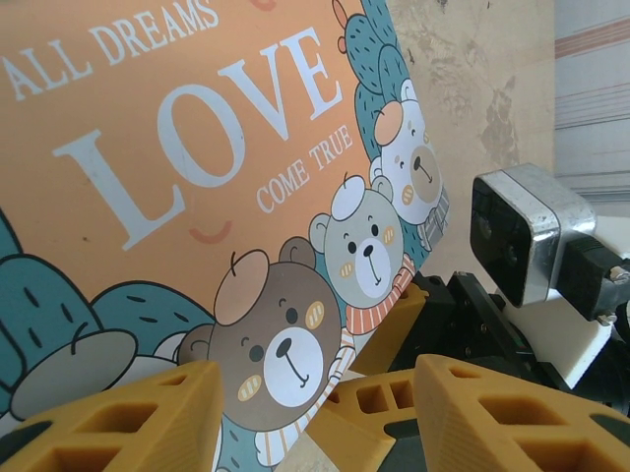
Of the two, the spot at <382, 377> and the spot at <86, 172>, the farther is the spot at <382, 377>.
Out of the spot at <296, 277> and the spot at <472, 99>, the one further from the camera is the spot at <472, 99>.
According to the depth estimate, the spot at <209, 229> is 3.8 inches from the camera.
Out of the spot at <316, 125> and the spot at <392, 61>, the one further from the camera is the spot at <392, 61>.
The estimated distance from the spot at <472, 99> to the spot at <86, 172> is 14.2 inches.
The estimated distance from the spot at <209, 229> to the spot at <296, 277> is 1.3 inches.
